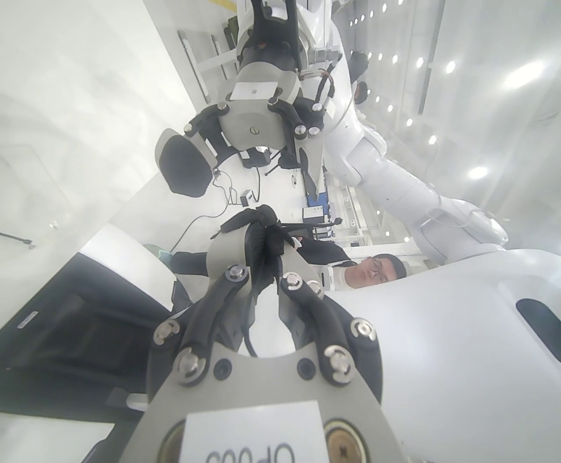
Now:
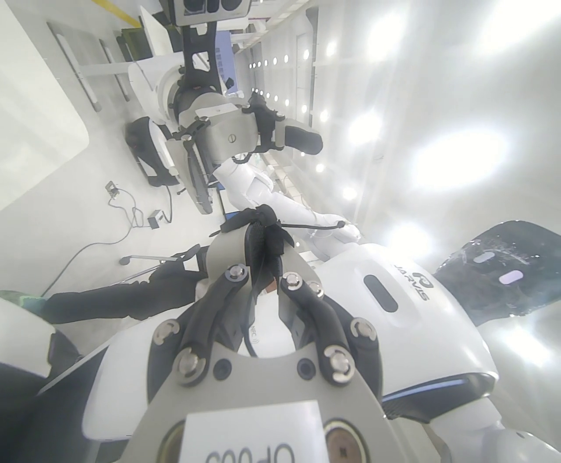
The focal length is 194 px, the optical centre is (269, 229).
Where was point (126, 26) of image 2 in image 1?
[232, 14]
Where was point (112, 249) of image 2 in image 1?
[214, 222]
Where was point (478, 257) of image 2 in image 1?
out of view
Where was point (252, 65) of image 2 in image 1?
[354, 21]
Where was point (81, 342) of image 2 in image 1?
[191, 291]
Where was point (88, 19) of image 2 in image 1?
[204, 18]
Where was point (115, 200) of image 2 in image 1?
[218, 180]
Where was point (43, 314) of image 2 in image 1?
[170, 265]
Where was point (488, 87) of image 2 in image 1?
out of view
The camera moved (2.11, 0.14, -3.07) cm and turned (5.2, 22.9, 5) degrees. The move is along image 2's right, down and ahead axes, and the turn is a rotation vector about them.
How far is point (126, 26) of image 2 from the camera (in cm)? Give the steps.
Match in image 1: (232, 14)
Lens distortion: small
With the camera's turn undone = (232, 14) rotated by (-5.2, -22.9, -5) degrees = (127, 22)
Shift in y = 22 − 26 = -4 px, too small to triangulate
Depth by eye ≈ 240.6 cm
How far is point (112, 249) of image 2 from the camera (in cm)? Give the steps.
Match in image 1: (214, 222)
Lens distortion: small
With the camera's turn undone = (214, 222) rotated by (-5.2, -22.9, -5) degrees = (114, 250)
Shift in x = 114 − 112 = 2 px, too small to triangulate
Depth by eye ≈ 141.8 cm
